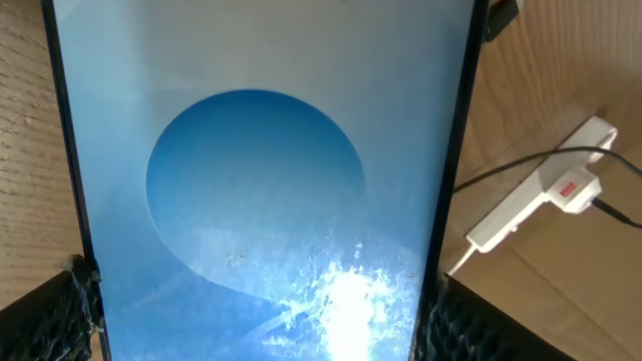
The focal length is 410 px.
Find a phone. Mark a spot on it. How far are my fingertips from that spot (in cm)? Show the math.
Where the fingertips would meet: pixel (259, 293), depth ≈ 9.5 cm
Phone: pixel (263, 44), depth ≈ 7.3 cm
Ahead = object depth − fingertip depth = 7.3 − 9.5 = -2.2 cm
Right of the fingertips ≈ 0.1 cm
Down from the fingertips ≈ -5.3 cm
Total distance = √(ahead² + right² + down²) = √((-2.2)² + 0.1² + (-5.3)²) = 5.7 cm
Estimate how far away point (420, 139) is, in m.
0.08
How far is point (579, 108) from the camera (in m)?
0.42
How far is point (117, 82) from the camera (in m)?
0.08
